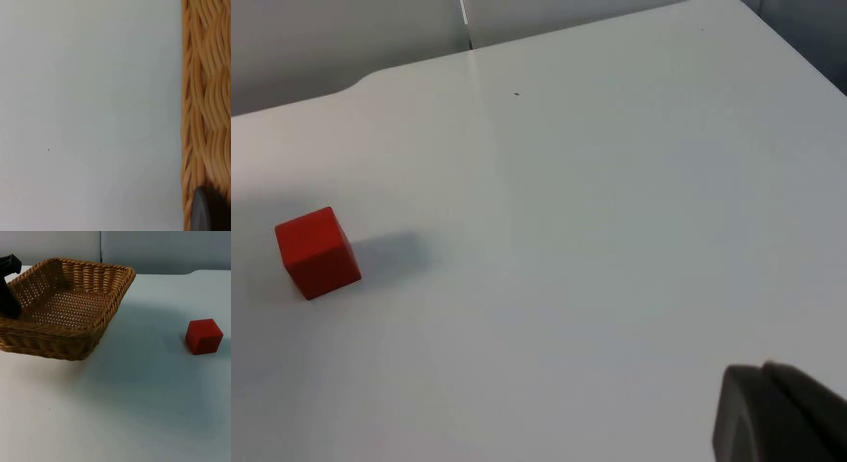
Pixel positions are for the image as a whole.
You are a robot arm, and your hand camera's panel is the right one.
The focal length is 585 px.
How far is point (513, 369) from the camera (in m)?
0.448
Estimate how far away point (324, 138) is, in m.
0.660
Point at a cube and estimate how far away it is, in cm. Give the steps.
Location: (318, 253)
Opposite edges: (301, 216), (331, 290)
Size in the image = √((331 - 301)² + (290 - 216)²) = 80 px
Real size ≈ 6.8 cm
Distance from the camera = focal length · real size / size in the image = 585 · 6.8 / 80 = 49.7 cm
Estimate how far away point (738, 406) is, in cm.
10.8
